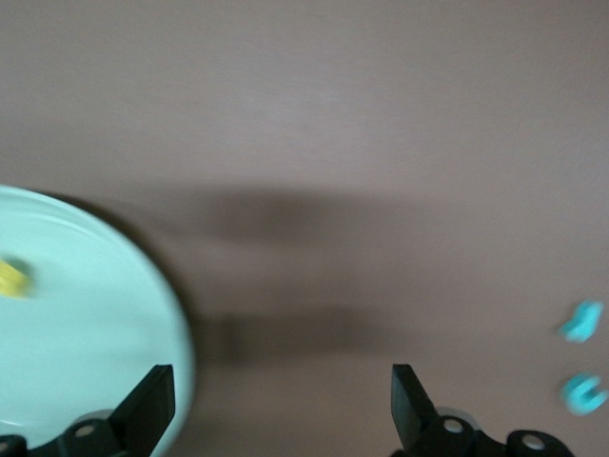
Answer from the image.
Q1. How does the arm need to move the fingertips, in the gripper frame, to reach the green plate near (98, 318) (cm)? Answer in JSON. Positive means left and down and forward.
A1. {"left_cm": 11.8, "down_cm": -0.4, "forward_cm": 6.1}

